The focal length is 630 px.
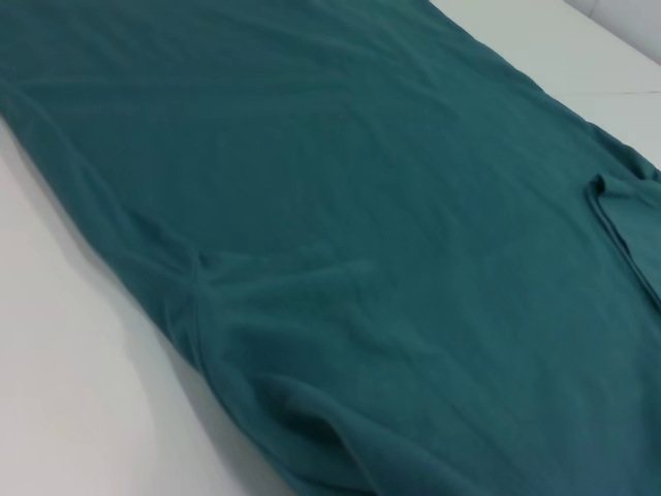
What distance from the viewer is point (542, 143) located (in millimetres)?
547

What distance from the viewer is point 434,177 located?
0.449m

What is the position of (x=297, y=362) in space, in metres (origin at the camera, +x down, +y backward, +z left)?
(0.048, -0.275, 0.011)

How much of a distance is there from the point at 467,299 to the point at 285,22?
0.339 m

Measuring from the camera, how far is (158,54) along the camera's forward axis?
0.461 meters

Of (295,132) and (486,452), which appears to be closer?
(486,452)

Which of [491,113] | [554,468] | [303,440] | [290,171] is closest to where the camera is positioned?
[303,440]

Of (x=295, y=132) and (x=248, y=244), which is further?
(x=295, y=132)

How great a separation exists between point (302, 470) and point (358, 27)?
0.483 meters

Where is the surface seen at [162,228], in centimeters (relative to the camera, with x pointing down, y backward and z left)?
(-1.2, -31.8, 8.1)

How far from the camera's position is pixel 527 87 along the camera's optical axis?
0.629 metres

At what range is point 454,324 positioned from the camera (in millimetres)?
337

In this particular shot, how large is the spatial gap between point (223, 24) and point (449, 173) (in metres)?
0.232

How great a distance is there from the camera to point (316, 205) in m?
0.381

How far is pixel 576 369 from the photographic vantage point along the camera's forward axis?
34.2 centimetres

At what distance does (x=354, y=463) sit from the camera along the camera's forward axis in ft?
0.820

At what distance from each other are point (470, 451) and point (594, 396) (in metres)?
0.093
